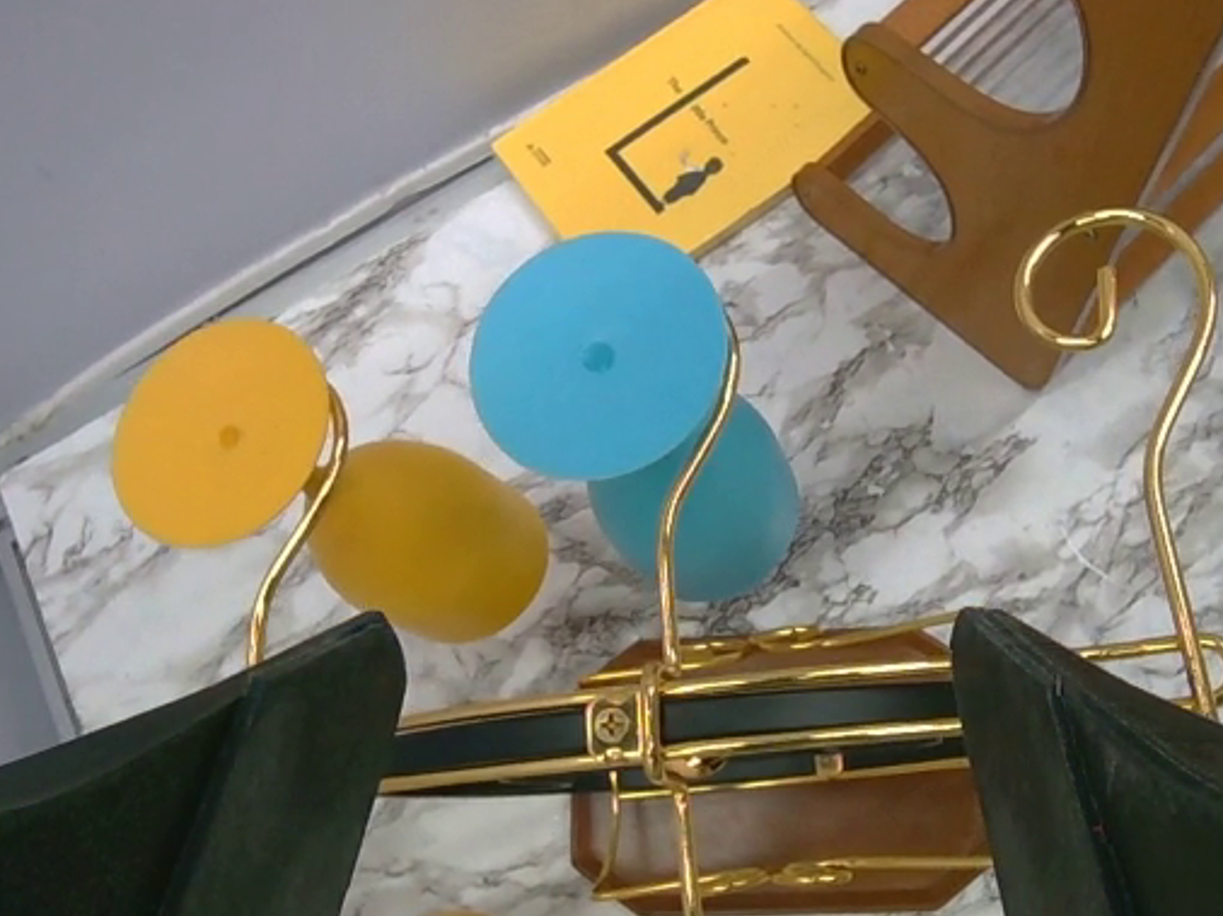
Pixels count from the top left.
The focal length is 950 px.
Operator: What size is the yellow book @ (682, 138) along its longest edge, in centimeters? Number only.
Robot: 21.5
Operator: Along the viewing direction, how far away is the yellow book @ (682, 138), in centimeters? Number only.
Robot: 58.6
